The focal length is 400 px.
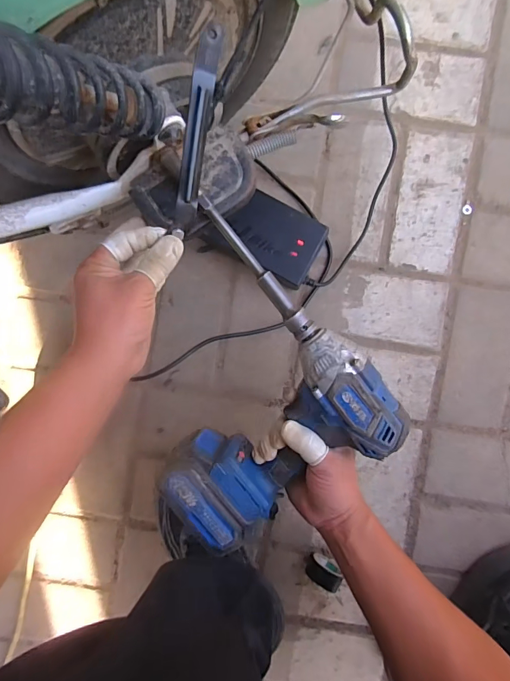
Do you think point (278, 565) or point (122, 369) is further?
point (278, 565)

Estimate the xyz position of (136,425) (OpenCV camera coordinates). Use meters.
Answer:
(-0.167, 0.119, 0.576)

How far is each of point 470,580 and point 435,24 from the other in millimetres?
735

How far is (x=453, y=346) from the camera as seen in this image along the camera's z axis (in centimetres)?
53.8

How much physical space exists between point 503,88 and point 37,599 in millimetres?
939

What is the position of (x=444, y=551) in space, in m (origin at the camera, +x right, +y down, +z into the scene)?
(0.262, 0.293, 0.553)

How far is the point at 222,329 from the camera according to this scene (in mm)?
564

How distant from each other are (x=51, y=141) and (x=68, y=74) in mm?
170

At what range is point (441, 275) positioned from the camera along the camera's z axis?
535 mm

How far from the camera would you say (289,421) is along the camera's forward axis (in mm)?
378

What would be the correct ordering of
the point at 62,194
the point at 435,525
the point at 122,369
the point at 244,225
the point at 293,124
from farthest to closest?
the point at 435,525 → the point at 244,225 → the point at 293,124 → the point at 62,194 → the point at 122,369

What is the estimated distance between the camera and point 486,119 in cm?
52.1

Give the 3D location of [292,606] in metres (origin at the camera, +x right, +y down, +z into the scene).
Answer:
(0.053, 0.371, 0.565)

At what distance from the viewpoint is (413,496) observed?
55.3cm

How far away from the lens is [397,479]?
54.9 centimetres

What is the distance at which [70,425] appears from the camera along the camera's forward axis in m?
0.288

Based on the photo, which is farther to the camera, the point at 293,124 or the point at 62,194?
the point at 293,124

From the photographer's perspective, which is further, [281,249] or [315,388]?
[281,249]

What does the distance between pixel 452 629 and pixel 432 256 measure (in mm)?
413

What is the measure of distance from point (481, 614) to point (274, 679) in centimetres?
29.4

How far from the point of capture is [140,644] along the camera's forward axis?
231mm

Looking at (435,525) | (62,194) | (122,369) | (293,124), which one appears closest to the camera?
(122,369)

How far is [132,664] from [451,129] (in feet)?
2.096
